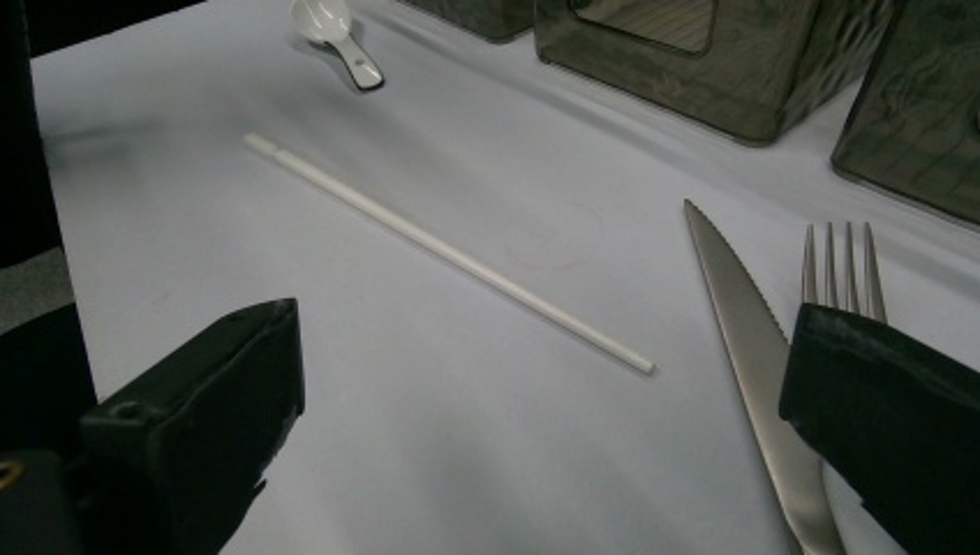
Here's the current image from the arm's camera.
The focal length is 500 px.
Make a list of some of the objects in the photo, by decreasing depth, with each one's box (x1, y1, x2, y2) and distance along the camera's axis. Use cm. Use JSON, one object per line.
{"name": "transparent gray plastic bin", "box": [534, 0, 894, 143], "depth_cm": 19.9}
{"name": "transparent gray plastic bin", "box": [832, 0, 980, 224], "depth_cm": 17.2}
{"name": "silver fork", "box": [802, 222, 888, 324], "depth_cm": 15.9}
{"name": "silver knife", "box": [684, 201, 846, 555], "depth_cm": 15.7}

